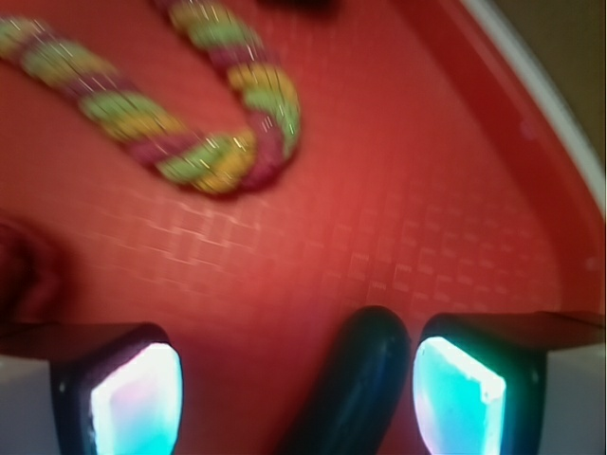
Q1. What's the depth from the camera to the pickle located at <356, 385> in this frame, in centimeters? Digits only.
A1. 8.6

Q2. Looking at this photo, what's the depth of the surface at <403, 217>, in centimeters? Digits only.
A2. 11.6

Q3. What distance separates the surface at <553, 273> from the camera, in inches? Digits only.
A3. 4.8

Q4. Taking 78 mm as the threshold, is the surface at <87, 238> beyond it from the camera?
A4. Yes.

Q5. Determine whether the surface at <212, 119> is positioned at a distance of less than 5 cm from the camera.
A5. No.

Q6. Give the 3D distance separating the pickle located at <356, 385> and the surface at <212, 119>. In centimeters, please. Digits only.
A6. 9.8

